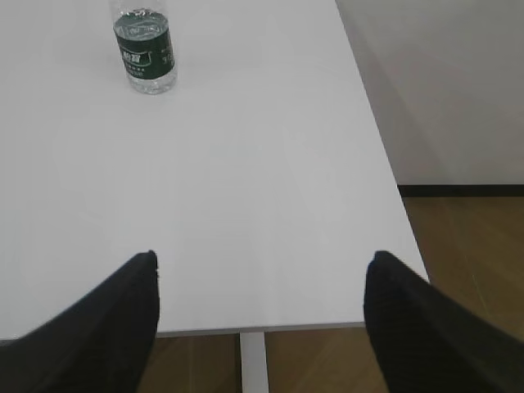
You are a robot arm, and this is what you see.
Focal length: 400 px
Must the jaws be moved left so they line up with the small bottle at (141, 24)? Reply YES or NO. YES
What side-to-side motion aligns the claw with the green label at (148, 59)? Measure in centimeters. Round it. Measured sideways from the fingers, the position of the green label at (148, 59) is 11 centimeters to the left.
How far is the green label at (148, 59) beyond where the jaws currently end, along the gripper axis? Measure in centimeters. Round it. The gripper's remaining advance to be level with the green label at (148, 59) is 36 centimeters.
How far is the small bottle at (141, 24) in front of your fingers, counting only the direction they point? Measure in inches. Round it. The forward offset of the small bottle at (141, 24) from the gripper's fingertips along the gripper's axis is 14 inches.
